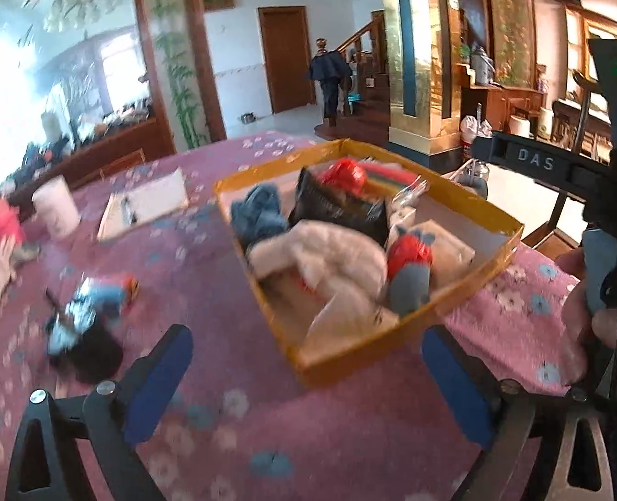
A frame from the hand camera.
* **estimated depth of the spot at pixel column 93, row 235:** 0.389m
* **the spot at pixel column 293, row 75 camera range:** 4.327m
* **Euclidean the spot at pixel column 325, row 339–the spot at pixel column 244, row 333:** 0.077m
* **nearer to lens (the spot at pixel column 312, row 72 / the spot at pixel column 244, row 333):** the spot at pixel column 244, row 333
* **distance from camera to the spot at pixel column 302, row 341:** 0.199m
* **spatial distance the spot at pixel column 190, row 373 to the spot at pixel column 312, row 72:** 3.238m
* **the spot at pixel column 190, row 373 camera depth:** 0.192m
* **the spot at pixel column 325, row 339 depth from viewpoint:** 0.178m
